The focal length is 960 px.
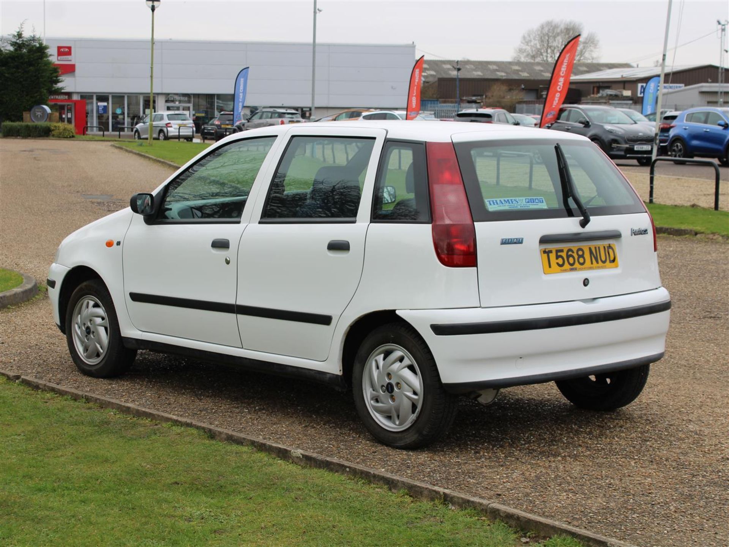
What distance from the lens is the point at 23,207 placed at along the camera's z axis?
1761 cm

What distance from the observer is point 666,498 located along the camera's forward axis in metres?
4.23

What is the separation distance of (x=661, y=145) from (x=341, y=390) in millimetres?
30402

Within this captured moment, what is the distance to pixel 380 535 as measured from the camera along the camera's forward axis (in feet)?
12.3

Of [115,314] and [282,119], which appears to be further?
[282,119]

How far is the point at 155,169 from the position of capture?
27.9m

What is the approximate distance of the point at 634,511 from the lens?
4.07 meters

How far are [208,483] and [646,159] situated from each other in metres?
27.1

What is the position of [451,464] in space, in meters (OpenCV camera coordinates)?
(0.42, 0.93, 4.68)

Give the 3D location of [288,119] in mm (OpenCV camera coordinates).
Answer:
(-3856, -7828, 48438)

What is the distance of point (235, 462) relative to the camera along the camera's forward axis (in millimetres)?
4598

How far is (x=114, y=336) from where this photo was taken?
6.38 m

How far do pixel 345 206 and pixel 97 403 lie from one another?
1.95 meters

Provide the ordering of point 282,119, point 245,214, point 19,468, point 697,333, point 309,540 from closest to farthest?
point 309,540 → point 19,468 → point 245,214 → point 697,333 → point 282,119

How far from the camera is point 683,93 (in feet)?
231

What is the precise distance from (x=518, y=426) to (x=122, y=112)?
231ft

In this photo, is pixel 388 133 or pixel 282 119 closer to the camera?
pixel 388 133

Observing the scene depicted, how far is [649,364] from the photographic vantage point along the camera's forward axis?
5.43m

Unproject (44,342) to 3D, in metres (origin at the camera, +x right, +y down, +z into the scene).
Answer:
(-2.54, 0.55, 7.61)

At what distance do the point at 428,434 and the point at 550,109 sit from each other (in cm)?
2048

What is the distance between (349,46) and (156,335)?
7165cm

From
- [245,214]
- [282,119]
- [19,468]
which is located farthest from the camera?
[282,119]
